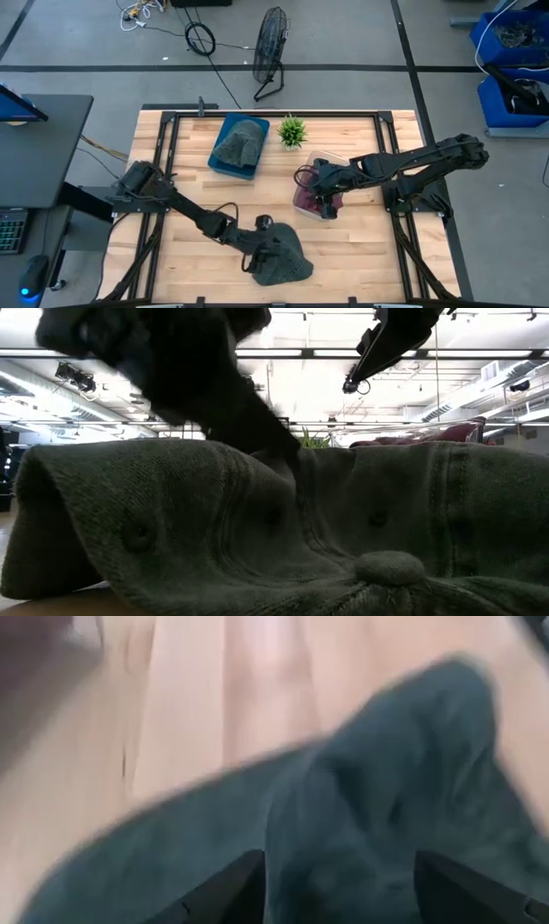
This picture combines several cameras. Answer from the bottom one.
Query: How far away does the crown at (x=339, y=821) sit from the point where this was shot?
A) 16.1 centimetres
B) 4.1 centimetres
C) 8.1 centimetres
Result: A) 16.1 centimetres
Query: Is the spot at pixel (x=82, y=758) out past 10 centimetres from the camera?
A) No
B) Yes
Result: B) Yes
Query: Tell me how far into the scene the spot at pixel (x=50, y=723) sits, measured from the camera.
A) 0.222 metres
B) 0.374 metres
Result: A) 0.222 metres
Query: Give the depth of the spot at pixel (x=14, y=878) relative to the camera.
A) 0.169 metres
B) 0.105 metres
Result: A) 0.169 metres
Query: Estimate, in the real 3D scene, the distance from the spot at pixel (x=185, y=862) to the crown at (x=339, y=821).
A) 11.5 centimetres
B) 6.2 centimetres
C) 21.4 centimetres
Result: B) 6.2 centimetres
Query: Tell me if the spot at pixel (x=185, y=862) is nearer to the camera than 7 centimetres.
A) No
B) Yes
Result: A) No
